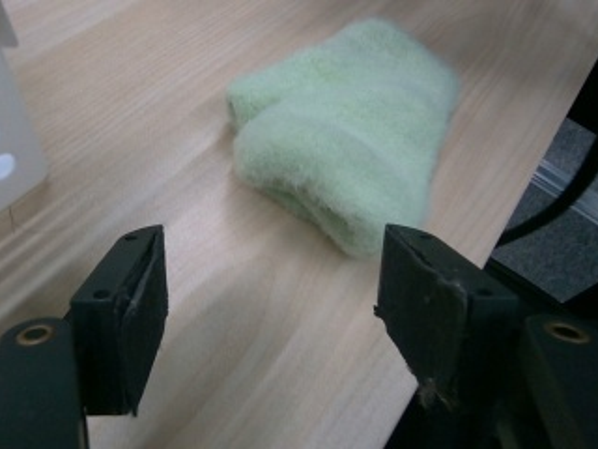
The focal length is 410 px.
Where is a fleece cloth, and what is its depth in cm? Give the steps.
Position in the image: (341, 113)
Endpoints: (269, 67), (430, 180)
Size in the image = √((430 − 269)² + (180 − 67)²) = 197 px
Physical size ≈ 7.2 cm
Distance from the camera = focal length × physical size / size in the image = 410 × 7.2 / 197 = 15.0 cm
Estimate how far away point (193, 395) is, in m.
0.119
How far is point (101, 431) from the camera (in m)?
0.111
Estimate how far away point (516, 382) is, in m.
0.063
